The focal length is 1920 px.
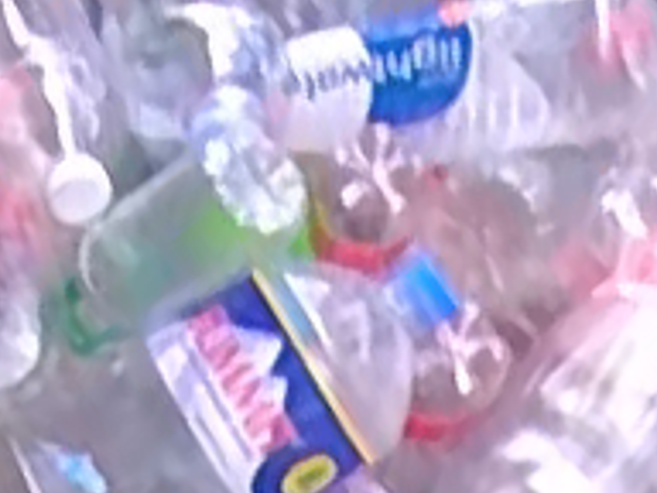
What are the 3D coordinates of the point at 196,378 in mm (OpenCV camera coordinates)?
(-56, 56, 814)

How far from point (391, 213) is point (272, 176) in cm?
13.5

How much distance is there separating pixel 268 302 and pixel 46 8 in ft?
0.690

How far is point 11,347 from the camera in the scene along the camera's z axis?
80.2cm

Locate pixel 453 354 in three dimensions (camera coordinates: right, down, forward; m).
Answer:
(0.055, 0.049, 0.874)

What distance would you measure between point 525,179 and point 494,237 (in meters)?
0.032

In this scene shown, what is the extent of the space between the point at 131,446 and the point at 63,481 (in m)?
0.053

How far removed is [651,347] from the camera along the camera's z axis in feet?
3.023

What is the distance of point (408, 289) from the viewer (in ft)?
2.765

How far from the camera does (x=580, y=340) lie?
36.99 inches

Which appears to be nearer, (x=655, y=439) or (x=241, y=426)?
(x=241, y=426)

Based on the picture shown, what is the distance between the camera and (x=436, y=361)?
0.897 meters

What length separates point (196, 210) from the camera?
85.9cm

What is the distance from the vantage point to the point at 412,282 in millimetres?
841

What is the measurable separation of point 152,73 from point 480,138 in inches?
6.75

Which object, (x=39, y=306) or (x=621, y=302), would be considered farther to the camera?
(x=621, y=302)

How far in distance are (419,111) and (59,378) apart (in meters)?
0.227

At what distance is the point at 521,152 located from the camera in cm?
98.4

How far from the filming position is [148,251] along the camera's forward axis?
2.817 ft

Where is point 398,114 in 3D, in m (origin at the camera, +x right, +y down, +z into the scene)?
(0.034, -0.064, 0.953)
